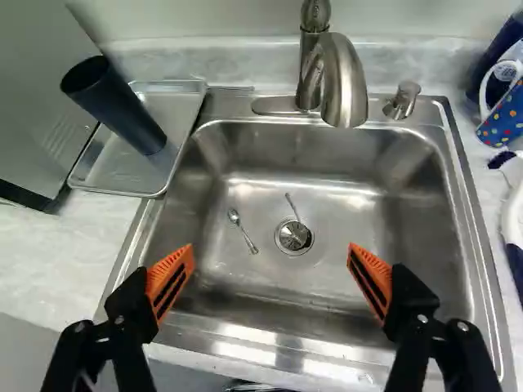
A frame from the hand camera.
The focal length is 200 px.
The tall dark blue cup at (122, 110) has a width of 7.8 cm.
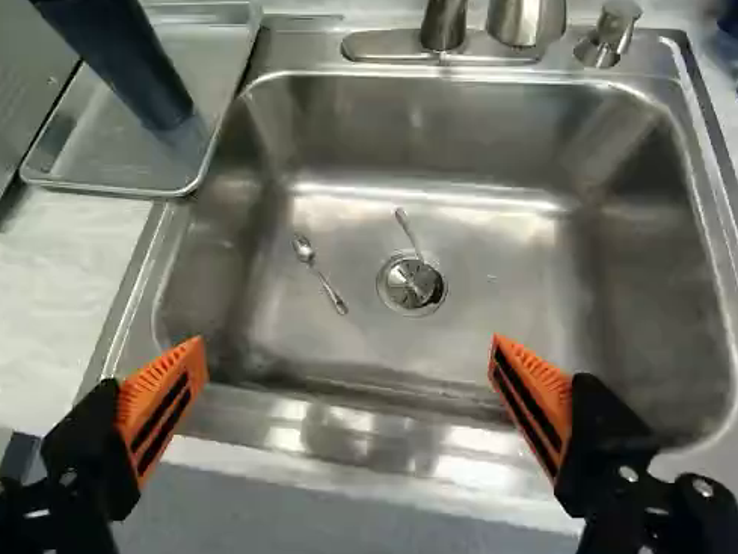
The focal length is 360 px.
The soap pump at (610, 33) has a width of 4.5 cm.
